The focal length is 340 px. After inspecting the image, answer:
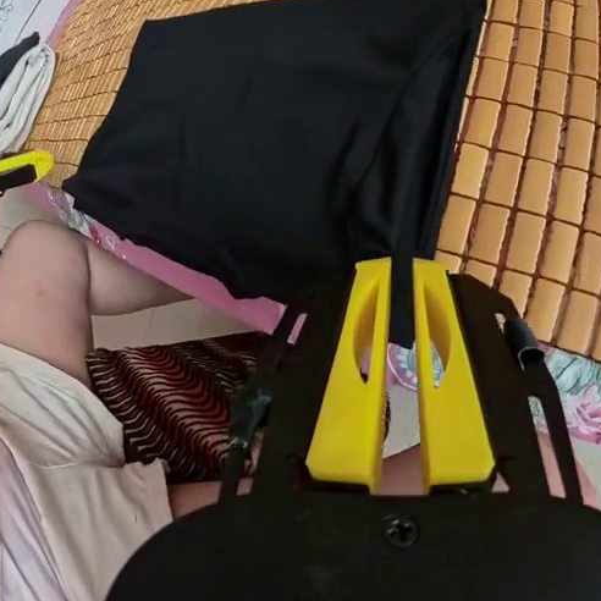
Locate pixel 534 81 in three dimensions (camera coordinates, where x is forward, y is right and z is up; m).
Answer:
(0.154, 0.143, 0.143)

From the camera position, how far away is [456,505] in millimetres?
46

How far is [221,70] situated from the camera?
0.931 ft

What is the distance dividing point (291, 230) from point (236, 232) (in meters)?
0.051

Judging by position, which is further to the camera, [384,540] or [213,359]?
[213,359]

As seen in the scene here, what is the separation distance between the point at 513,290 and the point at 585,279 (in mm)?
44

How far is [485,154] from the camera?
17.3 centimetres

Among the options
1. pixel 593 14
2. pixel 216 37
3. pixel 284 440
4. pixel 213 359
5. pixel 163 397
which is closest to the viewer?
pixel 284 440

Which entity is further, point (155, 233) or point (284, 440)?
point (155, 233)

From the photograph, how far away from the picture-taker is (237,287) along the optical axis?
0.893 feet

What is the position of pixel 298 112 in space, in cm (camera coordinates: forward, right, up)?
(24.0, -0.8, 14.1)

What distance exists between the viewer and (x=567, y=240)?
0.491ft

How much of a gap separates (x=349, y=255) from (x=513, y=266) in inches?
4.04

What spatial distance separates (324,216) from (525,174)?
5.25 inches

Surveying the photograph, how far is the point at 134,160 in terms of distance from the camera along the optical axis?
13.20 inches

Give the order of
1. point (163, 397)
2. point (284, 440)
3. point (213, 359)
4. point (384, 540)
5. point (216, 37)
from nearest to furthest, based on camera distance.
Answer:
point (384, 540), point (284, 440), point (216, 37), point (163, 397), point (213, 359)

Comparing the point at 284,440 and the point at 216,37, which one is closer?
the point at 284,440

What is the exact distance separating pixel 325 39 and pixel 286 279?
196 millimetres

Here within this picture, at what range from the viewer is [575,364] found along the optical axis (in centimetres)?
15.1

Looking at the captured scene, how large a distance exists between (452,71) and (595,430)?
261 mm

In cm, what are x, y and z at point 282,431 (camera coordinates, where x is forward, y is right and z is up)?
(7.0, -0.5, -2.7)

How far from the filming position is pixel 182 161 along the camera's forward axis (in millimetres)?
297

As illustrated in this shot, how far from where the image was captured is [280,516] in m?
0.052
